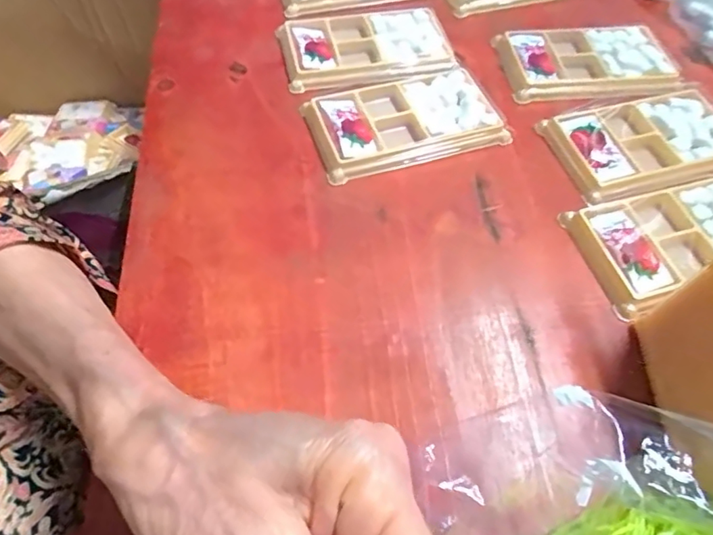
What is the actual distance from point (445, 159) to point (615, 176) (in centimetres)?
11.8

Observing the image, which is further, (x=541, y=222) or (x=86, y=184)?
(x=86, y=184)

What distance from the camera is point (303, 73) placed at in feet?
1.307

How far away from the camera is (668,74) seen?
42.1 centimetres

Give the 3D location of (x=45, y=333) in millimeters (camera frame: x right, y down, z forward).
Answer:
(-121, 26, 205)

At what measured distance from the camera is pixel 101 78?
0.796 metres

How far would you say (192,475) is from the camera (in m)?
0.136

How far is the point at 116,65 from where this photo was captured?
77.8cm

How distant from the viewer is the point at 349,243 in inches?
13.07

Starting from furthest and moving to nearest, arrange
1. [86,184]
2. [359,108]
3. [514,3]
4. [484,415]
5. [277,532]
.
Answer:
[514,3], [86,184], [359,108], [484,415], [277,532]

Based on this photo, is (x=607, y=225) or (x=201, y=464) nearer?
(x=201, y=464)

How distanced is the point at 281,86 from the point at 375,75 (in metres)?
0.074

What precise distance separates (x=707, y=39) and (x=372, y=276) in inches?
15.62

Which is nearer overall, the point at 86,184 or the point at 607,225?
the point at 607,225

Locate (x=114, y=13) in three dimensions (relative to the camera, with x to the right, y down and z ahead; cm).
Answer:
(-31.7, -33.3, 68.1)

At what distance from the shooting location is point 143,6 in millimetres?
657

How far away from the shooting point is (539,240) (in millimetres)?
337

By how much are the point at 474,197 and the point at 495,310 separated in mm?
88

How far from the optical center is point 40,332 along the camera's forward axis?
20.7cm

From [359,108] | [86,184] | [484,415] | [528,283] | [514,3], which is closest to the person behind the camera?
[484,415]

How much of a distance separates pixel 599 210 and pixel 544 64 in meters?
0.150

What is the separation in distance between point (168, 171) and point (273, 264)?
4.13 inches

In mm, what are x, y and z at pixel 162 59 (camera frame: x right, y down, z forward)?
(-155, -166, 414)
